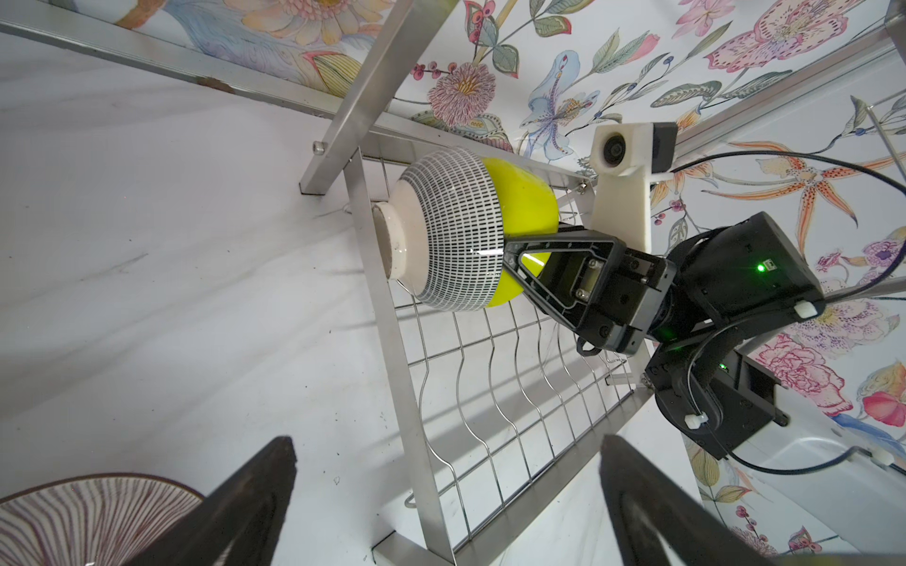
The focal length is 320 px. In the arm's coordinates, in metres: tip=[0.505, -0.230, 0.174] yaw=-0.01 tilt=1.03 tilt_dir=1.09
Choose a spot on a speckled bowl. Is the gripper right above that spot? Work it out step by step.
Speckled bowl: pixel (441, 235)
Where the gripper would land: (299, 439)
Offset right in the picture ≈ 0.033 m
Offset up in the picture ≈ 0.104 m
Picture right, in the arm's axes = (cos(yaw), sin(yaw)) = (cos(-0.01), sin(-0.01)) = (1.000, -0.010)
Picture up, in the arm's axes = (-sin(yaw), cos(yaw)) = (0.010, 1.000)
Move = offset right × picture right + offset up × picture up = 0.033 × (1.000, -0.010) + 0.104 × (0.010, 1.000) = (0.034, 0.104) m
Goal = tip + move = (0.505, -0.230) + (0.034, 0.104) = (0.539, -0.126) m
Length of the move = √(0.034² + 0.104²) = 0.109 m
Lined up (within 0.02 m)? 0.109 ≥ 0.02, so no
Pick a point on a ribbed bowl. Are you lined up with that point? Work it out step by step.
Ribbed bowl: pixel (88, 519)
Where the gripper would land: (299, 439)
Offset right in the picture ≈ -0.087 m
Offset up in the picture ≈ -0.024 m
Picture right, in the arm's axes = (cos(yaw), sin(yaw)) = (cos(-0.01), sin(-0.01)) = (1.000, -0.010)
Picture up, in the arm's axes = (-sin(yaw), cos(yaw)) = (0.010, 1.000)
Move = offset right × picture right + offset up × picture up = -0.087 × (1.000, -0.010) + (-0.024) × (0.010, 1.000) = (-0.087, -0.023) m
Goal = tip + move = (0.505, -0.230) + (-0.087, -0.023) = (0.418, -0.253) m
Length of the move = √((-0.087)² + (-0.023)²) = 0.090 m
Lined up (within 0.02 m)? 0.090 ≥ 0.02, so no
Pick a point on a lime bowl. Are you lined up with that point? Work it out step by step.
Lime bowl: pixel (526, 196)
Where the gripper would land: (299, 439)
Offset right in the picture ≈ 0.090 m
Offset up in the picture ≈ 0.143 m
Picture right, in the arm's axes = (cos(yaw), sin(yaw)) = (cos(-0.01), sin(-0.01)) = (1.000, -0.010)
Picture up, in the arm's axes = (-sin(yaw), cos(yaw)) = (0.010, 1.000)
Move = offset right × picture right + offset up × picture up = 0.090 × (1.000, -0.010) + 0.143 × (0.010, 1.000) = (0.091, 0.142) m
Goal = tip + move = (0.505, -0.230) + (0.091, 0.142) = (0.596, -0.088) m
Length of the move = √(0.091² + 0.142²) = 0.169 m
Lined up (within 0.02 m)? 0.169 ≥ 0.02, so no
